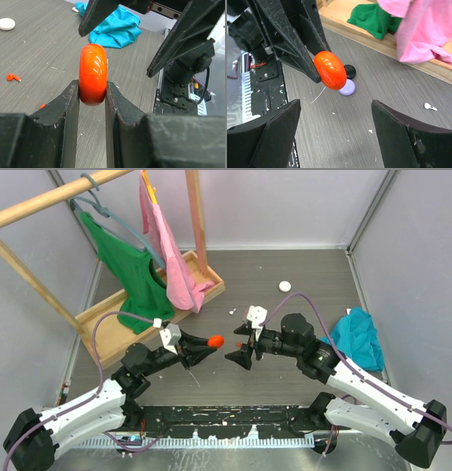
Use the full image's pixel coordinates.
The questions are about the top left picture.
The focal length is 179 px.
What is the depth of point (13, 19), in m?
0.592
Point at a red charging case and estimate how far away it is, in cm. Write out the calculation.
Position in the image: (93, 73)
Edges: (93, 43), (93, 105)
Apparent size = 105 - 43 = 62 px
True size ≈ 4.5 cm
Distance = focal length · true size / apparent size = 179 · 4.5 / 62 = 13.0 cm
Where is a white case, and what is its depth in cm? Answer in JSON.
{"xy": [6, 24], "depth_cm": 53.9}
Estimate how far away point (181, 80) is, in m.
0.466
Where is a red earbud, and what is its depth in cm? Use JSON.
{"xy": [13, 77], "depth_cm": 41.1}
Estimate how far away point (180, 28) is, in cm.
14.5
